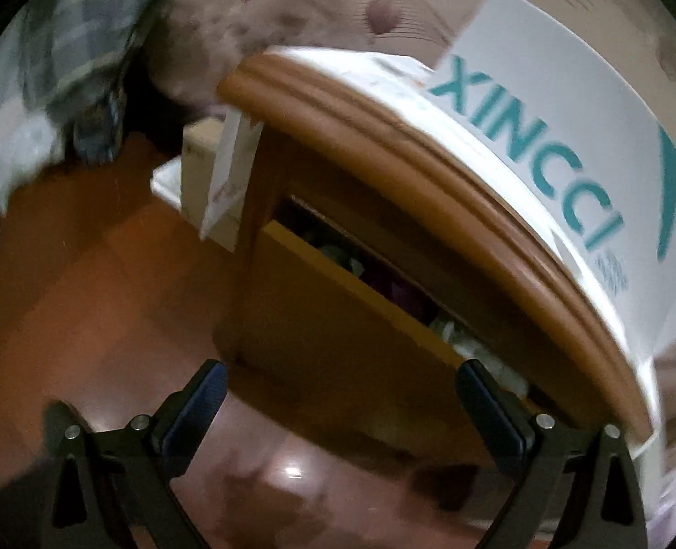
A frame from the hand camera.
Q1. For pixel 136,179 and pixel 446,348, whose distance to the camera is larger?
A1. Pixel 136,179

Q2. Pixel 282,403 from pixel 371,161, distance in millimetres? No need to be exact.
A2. 476 millimetres

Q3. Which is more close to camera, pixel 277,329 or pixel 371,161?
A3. Pixel 371,161

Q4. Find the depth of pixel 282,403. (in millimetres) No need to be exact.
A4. 472 millimetres

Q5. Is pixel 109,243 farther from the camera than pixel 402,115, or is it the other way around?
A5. Pixel 109,243

